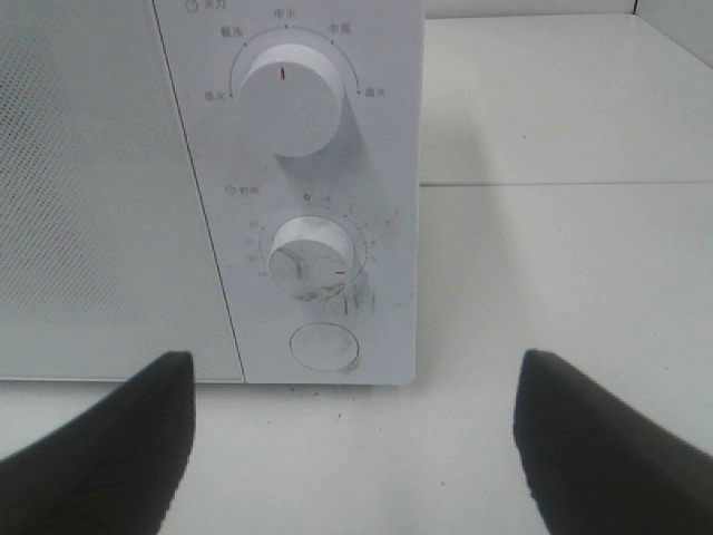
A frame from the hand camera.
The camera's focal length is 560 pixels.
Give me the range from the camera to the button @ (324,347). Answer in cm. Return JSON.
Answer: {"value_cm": 28.8}
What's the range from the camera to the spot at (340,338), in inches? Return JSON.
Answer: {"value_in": 11.2}
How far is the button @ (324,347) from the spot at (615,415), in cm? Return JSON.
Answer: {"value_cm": 20.7}
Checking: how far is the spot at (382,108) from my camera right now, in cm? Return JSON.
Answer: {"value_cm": 21.2}
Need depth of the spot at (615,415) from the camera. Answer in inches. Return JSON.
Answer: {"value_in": 3.6}
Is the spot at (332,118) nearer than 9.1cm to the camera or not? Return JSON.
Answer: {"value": false}
